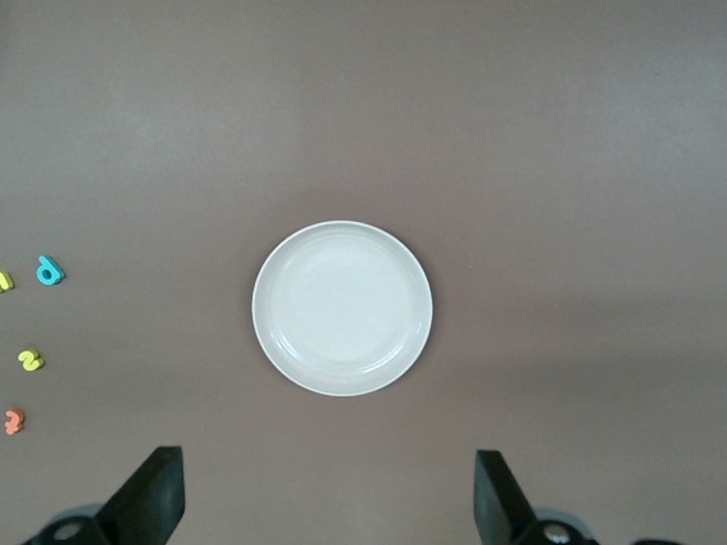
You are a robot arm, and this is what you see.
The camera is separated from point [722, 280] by 545 mm.
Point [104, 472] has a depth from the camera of 617 mm.
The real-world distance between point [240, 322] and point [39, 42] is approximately 373 mm.
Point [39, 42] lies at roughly 538 mm from the camera.
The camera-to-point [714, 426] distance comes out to 570 mm.
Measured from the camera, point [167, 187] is 556 mm away.
